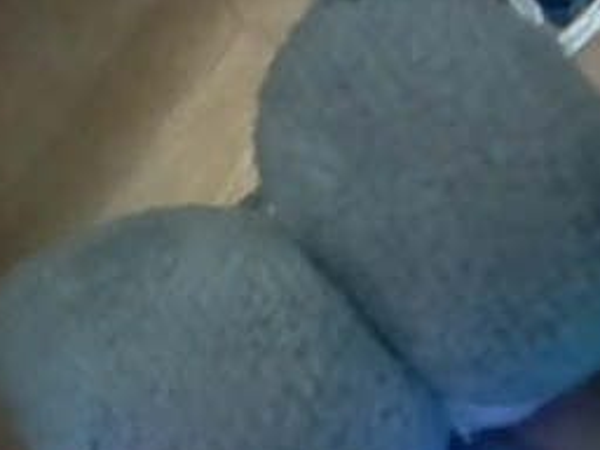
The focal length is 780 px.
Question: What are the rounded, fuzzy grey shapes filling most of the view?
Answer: They look like two soft, fuzzy grey pads or plush pieces, though I can't tell exactly what they are.

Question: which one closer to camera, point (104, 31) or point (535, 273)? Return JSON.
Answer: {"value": "point (535, 273)"}

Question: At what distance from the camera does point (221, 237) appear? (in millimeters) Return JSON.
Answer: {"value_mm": 63}

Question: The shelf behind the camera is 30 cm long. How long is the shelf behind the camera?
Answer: The shelf behind the camera is 30 cm long.

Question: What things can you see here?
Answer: Two fuzzy grey rounded shapes, a tan surface, something white and dark blue in a corner

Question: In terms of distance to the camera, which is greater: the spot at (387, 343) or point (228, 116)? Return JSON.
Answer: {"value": "point (228, 116)"}

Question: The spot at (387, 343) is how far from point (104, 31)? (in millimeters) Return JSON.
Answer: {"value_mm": 61}

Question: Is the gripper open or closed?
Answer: I can't tell from this view.

